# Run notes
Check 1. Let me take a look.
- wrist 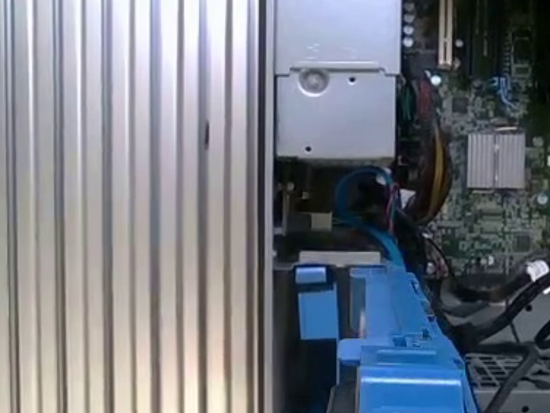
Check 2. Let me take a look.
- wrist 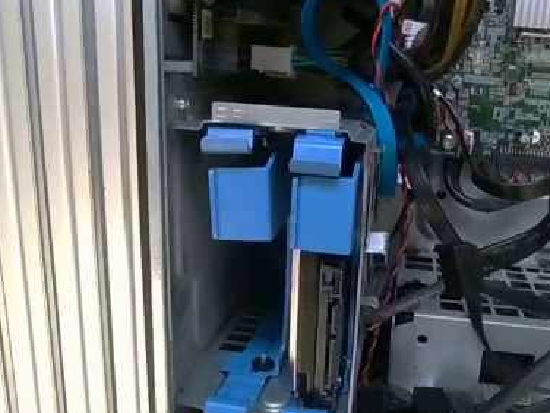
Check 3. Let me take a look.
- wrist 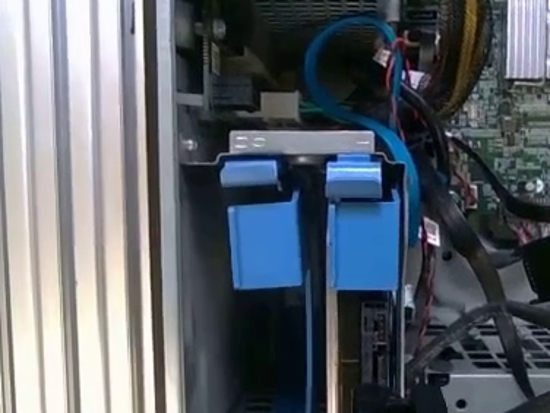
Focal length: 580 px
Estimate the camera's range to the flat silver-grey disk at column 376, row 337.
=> 18.0 cm
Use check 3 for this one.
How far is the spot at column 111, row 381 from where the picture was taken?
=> 35.4 cm
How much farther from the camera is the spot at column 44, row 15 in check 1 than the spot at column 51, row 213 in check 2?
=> 9.0 cm
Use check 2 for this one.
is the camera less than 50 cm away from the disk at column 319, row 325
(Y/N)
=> Y
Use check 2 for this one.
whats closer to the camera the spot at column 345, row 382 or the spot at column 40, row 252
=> the spot at column 345, row 382
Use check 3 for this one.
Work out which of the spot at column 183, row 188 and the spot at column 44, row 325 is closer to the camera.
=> the spot at column 183, row 188
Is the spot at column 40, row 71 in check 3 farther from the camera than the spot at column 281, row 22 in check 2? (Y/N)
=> Y
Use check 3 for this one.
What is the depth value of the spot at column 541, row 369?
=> 22.9 cm
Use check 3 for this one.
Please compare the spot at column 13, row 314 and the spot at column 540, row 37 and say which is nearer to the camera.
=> the spot at column 540, row 37
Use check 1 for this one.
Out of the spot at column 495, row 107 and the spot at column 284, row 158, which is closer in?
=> the spot at column 284, row 158
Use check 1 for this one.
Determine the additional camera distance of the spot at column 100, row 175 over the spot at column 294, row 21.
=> 18.7 cm
